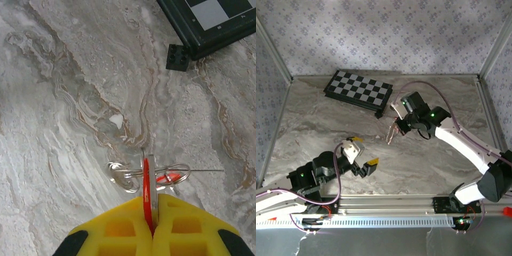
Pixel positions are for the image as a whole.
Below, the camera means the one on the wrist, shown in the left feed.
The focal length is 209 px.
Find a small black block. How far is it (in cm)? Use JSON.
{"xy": [178, 56], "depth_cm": 30.2}
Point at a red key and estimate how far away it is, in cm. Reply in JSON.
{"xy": [147, 181], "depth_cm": 6.9}
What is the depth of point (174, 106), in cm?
30.3
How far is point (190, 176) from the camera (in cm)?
28.4
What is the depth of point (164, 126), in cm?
29.7
